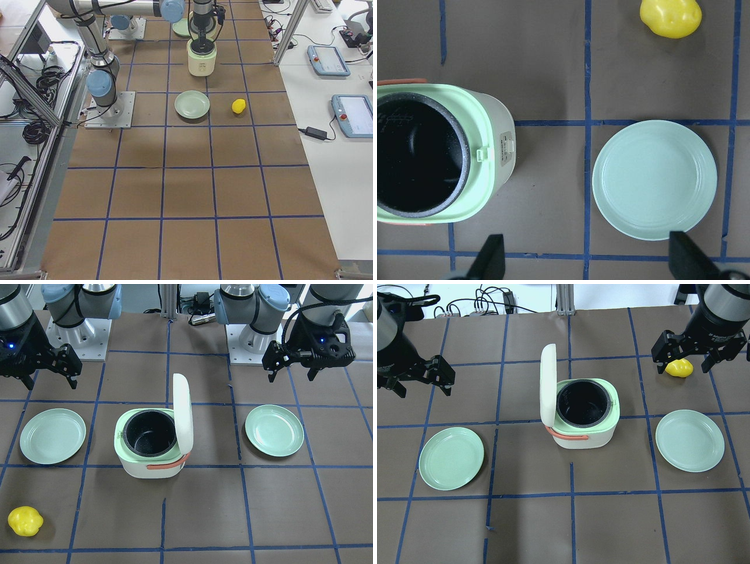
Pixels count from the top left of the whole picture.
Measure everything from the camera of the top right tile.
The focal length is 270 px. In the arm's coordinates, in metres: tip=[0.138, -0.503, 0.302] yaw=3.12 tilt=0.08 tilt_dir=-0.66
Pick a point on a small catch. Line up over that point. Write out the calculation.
Small catch: at (482, 154)
Going straight down, the gripper lands at: (583, 165)
Offset right in the picture ≈ -0.109 m
Offset up in the picture ≈ 0.039 m
Picture right, in the arm's axes = (cos(yaw), sin(yaw)) = (cos(3.12), sin(3.12)) = (-1.000, 0.022)
Picture up, in the arm's axes = (-sin(yaw), cos(yaw)) = (-0.022, -1.000)
Move = offset right · picture right + offset up · picture up = -0.109 · (-1.000, 0.022) + 0.039 · (-0.022, -1.000) = (0.108, -0.041) m
New position = tip + move = (0.138, -0.503) + (0.108, -0.041) = (0.246, -0.544) m
Length of the move = √(0.108² + (-0.041)²) = 0.116 m
Lined up already (within 0.02 m)? 0.116 ≥ 0.02, so no
